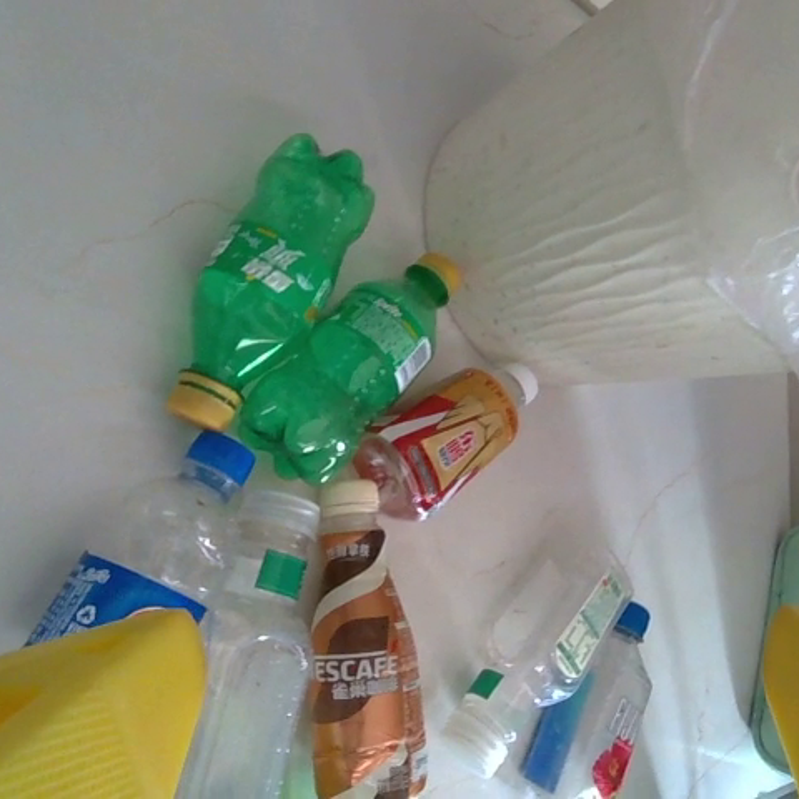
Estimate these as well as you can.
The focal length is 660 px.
Would a computed width ratio of the yellow cap near (198, 400) over the green bottle near (265, 283) below one be a mistake? -> No
Would taping a card over the right half of the image leave the yellow cap near (198, 400) mostly uncovered? -> Yes
Placing a thin print of this photo face up on a lightbox and looking down, which side would the yellow cap near (198, 400) appear on: left or right? -> Left
